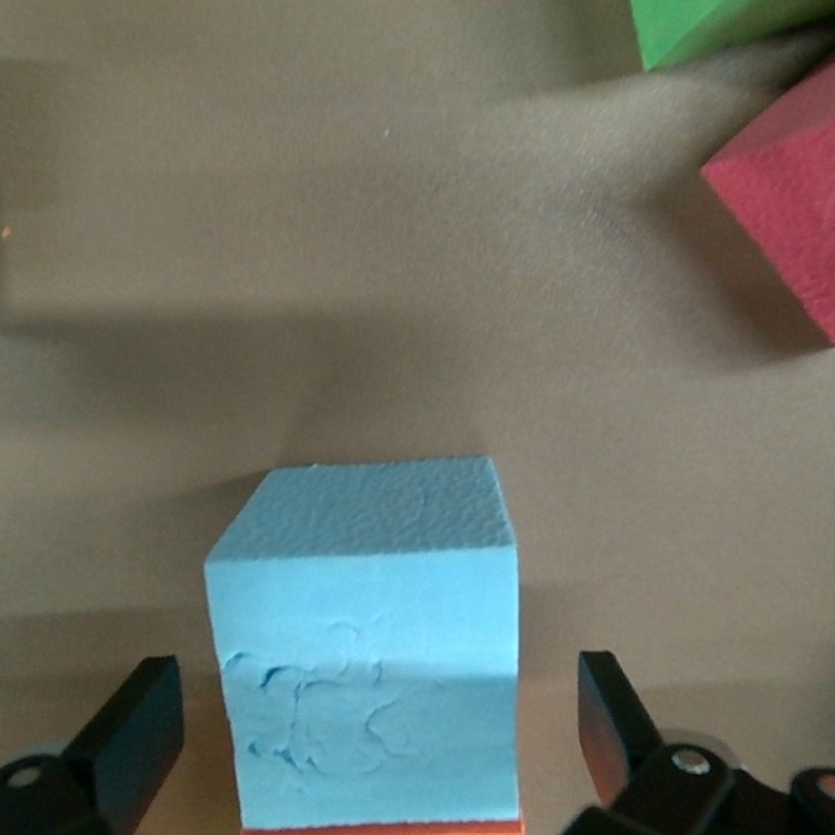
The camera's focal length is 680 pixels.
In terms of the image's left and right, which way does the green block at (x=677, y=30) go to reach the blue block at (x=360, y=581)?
Left.

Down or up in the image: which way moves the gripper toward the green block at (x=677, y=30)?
Up.

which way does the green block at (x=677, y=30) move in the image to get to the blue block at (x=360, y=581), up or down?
Down.

